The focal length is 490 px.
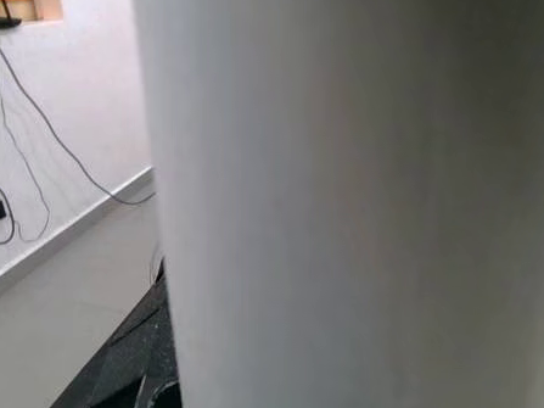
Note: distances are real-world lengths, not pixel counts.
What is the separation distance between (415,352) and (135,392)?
0.123 feet

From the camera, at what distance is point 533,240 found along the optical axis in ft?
0.161

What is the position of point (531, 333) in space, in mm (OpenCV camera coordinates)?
(28, 14, 54)

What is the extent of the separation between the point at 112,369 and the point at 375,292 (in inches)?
1.64

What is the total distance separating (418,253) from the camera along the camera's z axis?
1.94 inches

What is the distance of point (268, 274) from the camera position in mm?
53

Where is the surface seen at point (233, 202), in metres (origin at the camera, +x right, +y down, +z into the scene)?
(-0.004, 0.000, 0.052)

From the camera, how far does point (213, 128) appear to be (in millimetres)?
50

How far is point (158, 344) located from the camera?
0.240 ft

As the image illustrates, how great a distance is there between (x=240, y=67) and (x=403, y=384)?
0.039 meters

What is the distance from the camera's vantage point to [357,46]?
43 mm

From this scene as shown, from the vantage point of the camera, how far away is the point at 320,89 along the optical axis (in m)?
0.045

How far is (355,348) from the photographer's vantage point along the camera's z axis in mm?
55

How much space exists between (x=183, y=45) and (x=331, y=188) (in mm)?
20

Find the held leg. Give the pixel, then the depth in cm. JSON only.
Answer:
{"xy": [365, 182], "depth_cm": 4.7}
